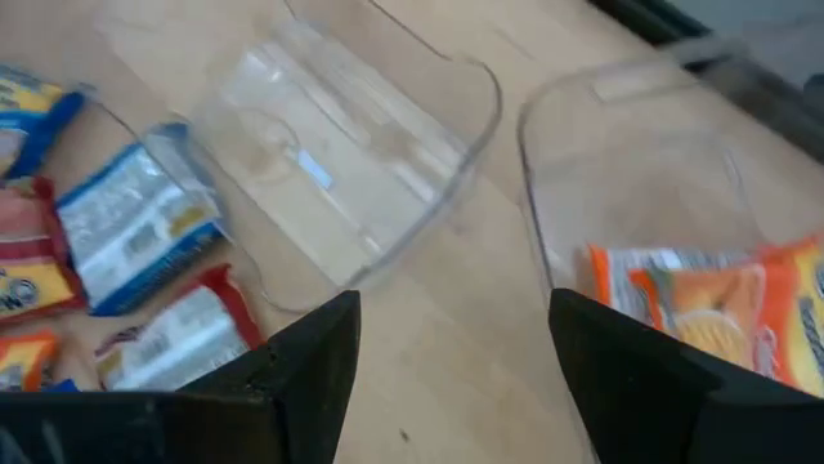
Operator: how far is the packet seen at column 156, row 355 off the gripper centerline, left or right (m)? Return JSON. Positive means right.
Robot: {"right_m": -0.190}
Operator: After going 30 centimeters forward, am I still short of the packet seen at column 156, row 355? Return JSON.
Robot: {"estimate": false}
